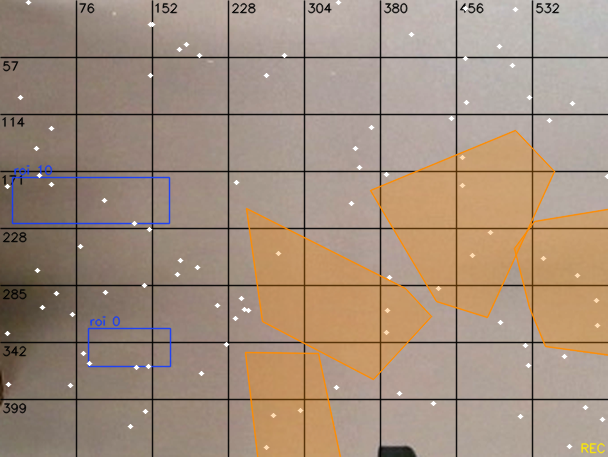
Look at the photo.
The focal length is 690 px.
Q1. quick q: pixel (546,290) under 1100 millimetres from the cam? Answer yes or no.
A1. Yes.

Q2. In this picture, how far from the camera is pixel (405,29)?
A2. 536 millimetres.

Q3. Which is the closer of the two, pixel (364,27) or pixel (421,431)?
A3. Pixel (364,27).

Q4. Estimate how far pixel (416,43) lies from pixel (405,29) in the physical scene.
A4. 14 millimetres.

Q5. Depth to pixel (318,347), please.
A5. 601 millimetres.

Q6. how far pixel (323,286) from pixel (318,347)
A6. 55 millimetres.

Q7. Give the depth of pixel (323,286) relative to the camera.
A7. 586 millimetres.

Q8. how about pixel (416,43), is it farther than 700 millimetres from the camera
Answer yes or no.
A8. No.

